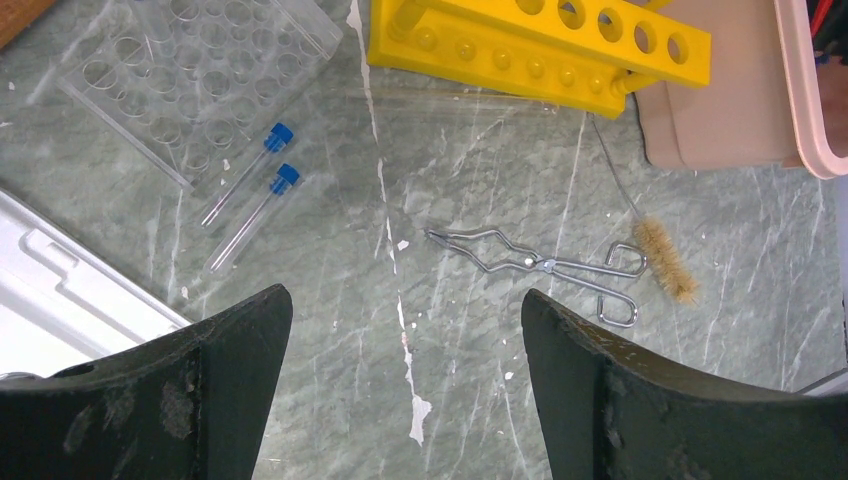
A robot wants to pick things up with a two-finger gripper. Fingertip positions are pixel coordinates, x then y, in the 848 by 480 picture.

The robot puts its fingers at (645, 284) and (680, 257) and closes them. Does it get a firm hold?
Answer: Yes

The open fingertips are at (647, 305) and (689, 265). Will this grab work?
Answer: Yes

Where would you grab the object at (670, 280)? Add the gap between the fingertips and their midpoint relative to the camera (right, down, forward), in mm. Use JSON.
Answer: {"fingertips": [[638, 280], [676, 243]], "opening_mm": 61, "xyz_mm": [226, 18, 412]}

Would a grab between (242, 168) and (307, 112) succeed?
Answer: Yes

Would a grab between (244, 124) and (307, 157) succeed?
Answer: Yes

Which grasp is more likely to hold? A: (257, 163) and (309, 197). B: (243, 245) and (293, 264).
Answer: A

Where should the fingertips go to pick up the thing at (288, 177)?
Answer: [[255, 157], [314, 199]]

